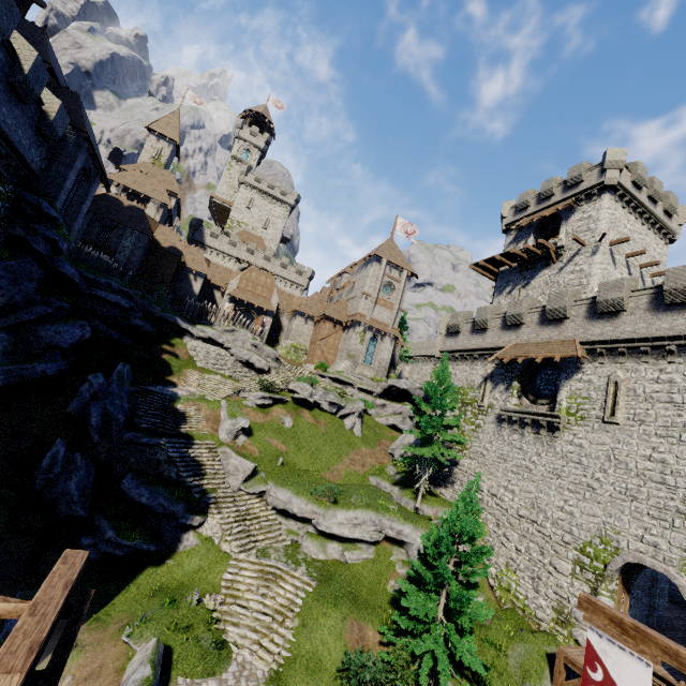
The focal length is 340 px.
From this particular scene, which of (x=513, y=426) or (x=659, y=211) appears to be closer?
(x=513, y=426)

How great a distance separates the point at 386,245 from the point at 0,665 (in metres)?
47.4

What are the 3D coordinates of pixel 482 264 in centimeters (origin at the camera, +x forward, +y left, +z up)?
(3553, -1449, 816)

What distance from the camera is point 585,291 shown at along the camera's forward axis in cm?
2681

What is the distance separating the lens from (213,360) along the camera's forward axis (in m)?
32.6

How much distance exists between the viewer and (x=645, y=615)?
1947 centimetres

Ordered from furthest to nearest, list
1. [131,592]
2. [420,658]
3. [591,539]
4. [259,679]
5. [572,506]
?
1. [572,506]
2. [591,539]
3. [131,592]
4. [420,658]
5. [259,679]

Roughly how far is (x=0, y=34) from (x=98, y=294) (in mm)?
14699

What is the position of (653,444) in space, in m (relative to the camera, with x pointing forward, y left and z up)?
(15.77, -14.27, -4.66)

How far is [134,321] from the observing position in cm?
2689

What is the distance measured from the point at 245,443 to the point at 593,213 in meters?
33.2

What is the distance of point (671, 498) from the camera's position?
14.6 m

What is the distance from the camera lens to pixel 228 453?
73.7 feet

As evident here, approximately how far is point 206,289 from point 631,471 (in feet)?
142

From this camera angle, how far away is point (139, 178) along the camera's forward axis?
39.6 m

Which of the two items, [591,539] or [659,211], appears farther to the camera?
[659,211]

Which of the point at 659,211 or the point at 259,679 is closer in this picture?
the point at 259,679

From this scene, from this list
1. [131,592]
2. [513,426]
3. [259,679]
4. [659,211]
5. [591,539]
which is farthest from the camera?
[659,211]

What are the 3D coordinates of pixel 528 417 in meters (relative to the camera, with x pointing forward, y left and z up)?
(21.09, -11.44, -4.58)

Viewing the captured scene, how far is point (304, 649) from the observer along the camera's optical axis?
13.5 meters

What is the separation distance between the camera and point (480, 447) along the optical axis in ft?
79.0

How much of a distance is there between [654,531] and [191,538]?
2139 centimetres

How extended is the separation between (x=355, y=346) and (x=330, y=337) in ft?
13.1
